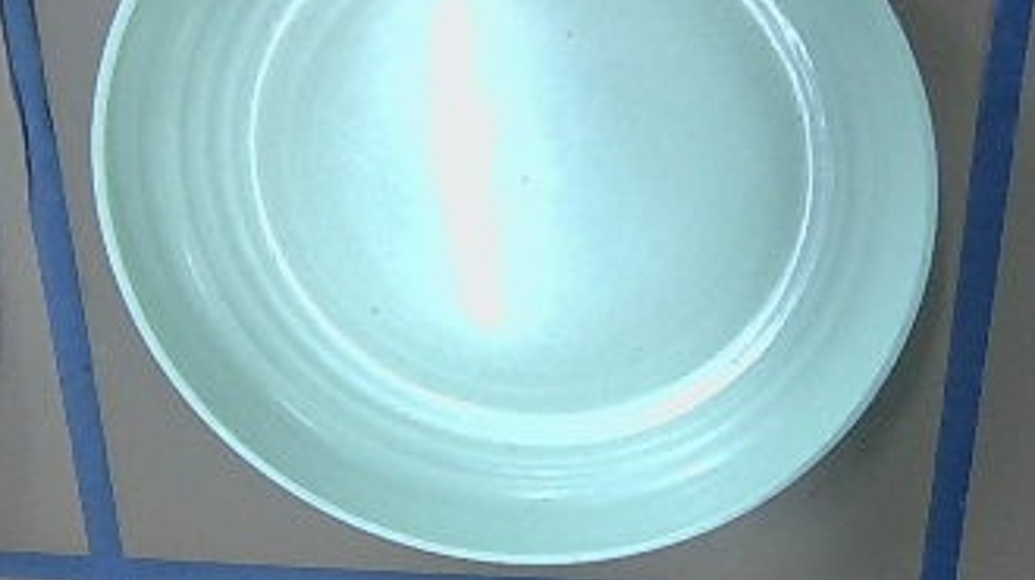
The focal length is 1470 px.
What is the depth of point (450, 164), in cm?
35.9
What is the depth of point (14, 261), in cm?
38.3
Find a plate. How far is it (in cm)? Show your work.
Location: (512, 152)
Edges: (95, 169), (933, 169)
Size in the image = 933 - 95 = 838 px
Physical size ≈ 19.5 cm
Distance = focal length * physical size / size in the image = 1470 * 19.5 / 838 = 34.2 cm
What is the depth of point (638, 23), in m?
0.341
